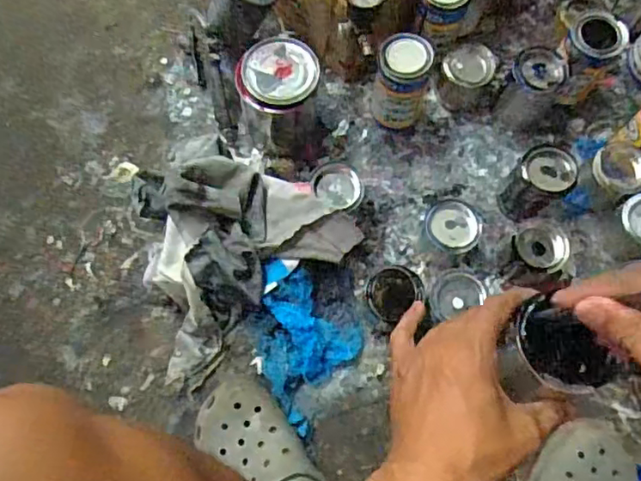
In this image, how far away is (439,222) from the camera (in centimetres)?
74.0

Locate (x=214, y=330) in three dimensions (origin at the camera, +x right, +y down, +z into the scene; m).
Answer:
(-0.136, 0.115, 0.743)

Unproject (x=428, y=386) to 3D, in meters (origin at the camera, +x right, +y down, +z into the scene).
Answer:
(0.071, 0.097, 0.385)

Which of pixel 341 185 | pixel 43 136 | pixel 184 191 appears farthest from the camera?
pixel 43 136

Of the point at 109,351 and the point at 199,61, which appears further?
the point at 199,61

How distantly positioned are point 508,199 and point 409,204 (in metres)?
0.138

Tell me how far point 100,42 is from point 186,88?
0.525 ft

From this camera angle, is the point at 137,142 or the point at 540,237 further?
the point at 137,142

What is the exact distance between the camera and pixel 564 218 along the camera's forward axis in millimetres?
810

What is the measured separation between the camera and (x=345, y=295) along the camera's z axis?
77.4cm

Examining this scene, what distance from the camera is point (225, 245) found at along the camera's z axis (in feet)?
2.379

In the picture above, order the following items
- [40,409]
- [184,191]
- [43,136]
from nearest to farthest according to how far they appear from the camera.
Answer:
[40,409] → [184,191] → [43,136]

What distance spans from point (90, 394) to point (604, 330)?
2.039 ft

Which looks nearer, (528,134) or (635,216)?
(635,216)

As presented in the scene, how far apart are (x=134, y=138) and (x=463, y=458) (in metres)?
0.677

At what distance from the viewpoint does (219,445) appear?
2.216 feet

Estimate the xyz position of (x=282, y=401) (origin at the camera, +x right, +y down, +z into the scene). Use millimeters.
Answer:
(-48, 202, 727)

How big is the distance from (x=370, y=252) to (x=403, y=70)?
243 millimetres

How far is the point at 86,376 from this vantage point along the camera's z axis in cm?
73.8

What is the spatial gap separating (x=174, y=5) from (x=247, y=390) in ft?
1.926

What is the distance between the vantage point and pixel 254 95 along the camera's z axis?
72.1 centimetres

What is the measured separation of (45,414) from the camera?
0.303m

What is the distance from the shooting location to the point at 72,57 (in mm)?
888
